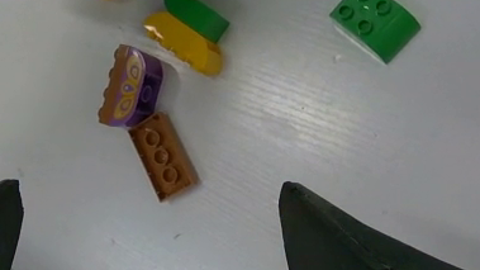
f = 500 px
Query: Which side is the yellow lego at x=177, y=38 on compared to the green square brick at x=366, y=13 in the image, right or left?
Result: left
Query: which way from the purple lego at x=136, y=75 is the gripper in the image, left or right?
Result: right
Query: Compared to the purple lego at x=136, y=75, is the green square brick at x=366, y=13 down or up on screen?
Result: up
